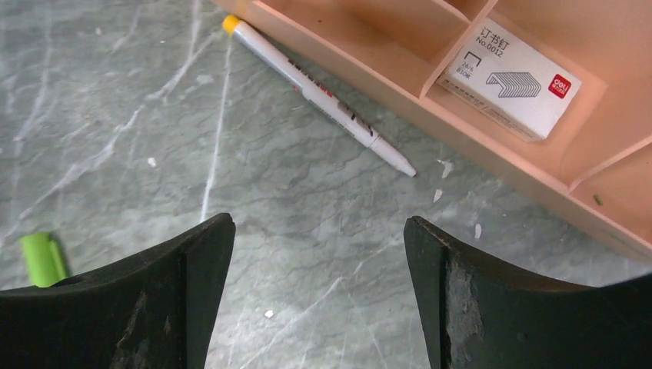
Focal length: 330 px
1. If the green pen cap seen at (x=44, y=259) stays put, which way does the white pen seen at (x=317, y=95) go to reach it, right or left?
Left.
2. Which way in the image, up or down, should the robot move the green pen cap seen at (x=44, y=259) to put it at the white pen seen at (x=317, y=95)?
Up.
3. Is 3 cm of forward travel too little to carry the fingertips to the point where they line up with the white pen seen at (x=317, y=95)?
Yes.
